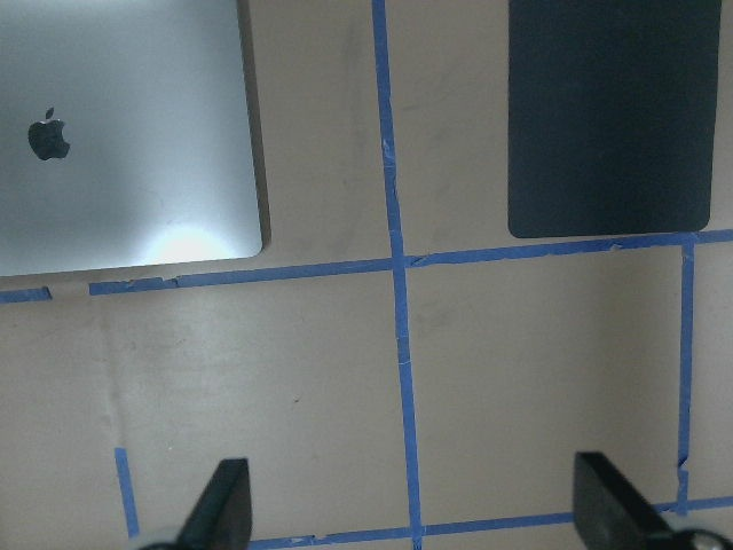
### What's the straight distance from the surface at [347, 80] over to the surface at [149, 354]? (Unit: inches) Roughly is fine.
11 in

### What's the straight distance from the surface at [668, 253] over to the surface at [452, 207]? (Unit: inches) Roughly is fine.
7 in

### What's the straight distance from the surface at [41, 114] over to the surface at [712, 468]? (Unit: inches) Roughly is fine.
25 in

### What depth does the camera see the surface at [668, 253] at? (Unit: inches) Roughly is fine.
17 in

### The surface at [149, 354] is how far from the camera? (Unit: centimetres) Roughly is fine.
44 cm

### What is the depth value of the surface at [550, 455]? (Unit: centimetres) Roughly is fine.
46 cm

